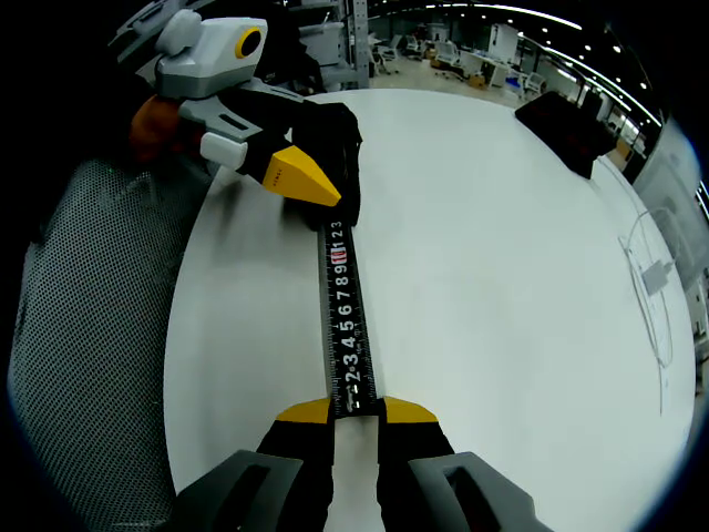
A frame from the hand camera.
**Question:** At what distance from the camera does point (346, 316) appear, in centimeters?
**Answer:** 13.0 cm from the camera.

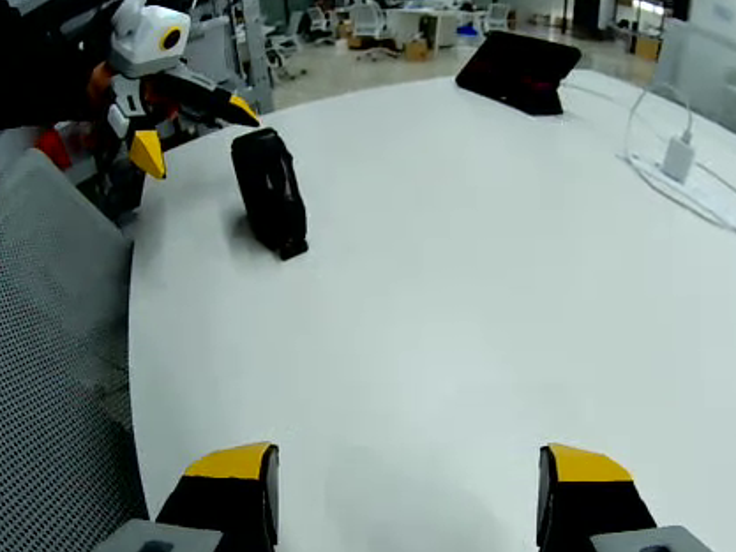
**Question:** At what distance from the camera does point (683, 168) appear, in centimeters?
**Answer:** 31.1 cm from the camera.

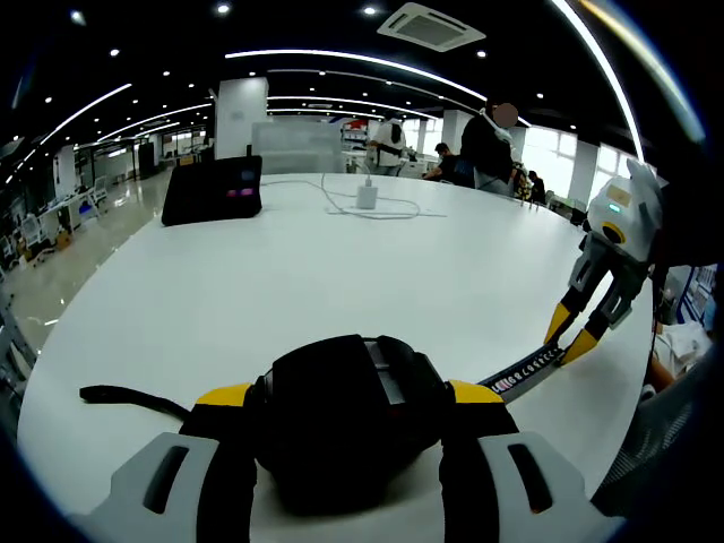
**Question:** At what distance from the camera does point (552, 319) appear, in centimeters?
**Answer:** 19.0 cm from the camera.

